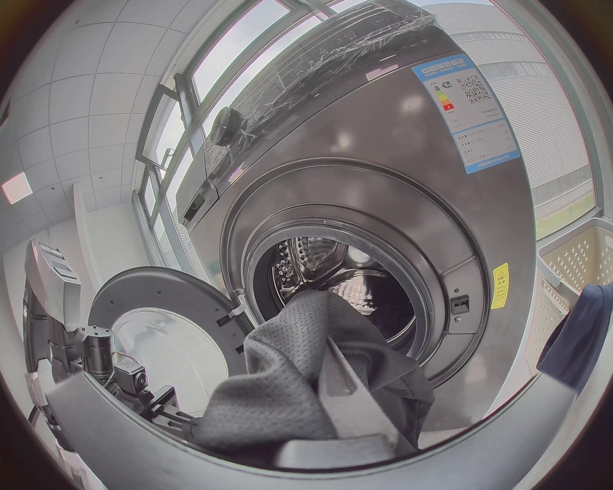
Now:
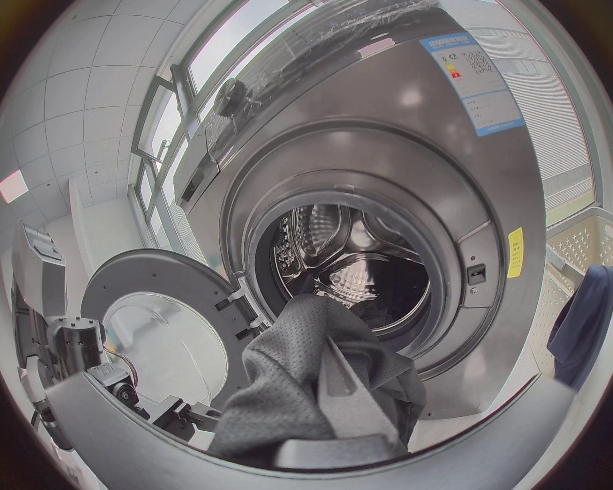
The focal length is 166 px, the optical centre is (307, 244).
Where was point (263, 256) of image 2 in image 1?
[261, 277]
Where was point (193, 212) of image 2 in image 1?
[194, 231]
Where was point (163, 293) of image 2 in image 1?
[167, 309]
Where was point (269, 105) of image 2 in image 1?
[262, 139]
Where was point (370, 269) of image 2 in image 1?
[368, 283]
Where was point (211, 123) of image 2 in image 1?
[209, 150]
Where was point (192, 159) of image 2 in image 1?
[193, 182]
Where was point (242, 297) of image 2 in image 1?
[242, 313]
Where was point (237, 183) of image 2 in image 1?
[235, 210]
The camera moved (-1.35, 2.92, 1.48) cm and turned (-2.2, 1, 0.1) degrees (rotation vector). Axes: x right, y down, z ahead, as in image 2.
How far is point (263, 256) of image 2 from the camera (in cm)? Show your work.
Match in image 1: (261, 277)
Lens distortion: small
With the camera's turn undone = (261, 277) rotated by (2.2, -1, -0.1) degrees = (258, 271)
Disparity in y = 271 - 256 = 15 px
Pixels from centre = 271 - 244 = 27 px
Depth = (focal length * move down - pixels from centre * move ahead) / disparity = (166 * 2.92 - 27 * 1.48) / 15 = (484.72 - 39.96) / 15 = 444.76 / 15 = 29.7 cm
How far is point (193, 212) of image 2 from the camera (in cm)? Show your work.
Match in image 1: (194, 231)
Lens distortion: too large to triangulate
Depth ≈ 32.3 cm
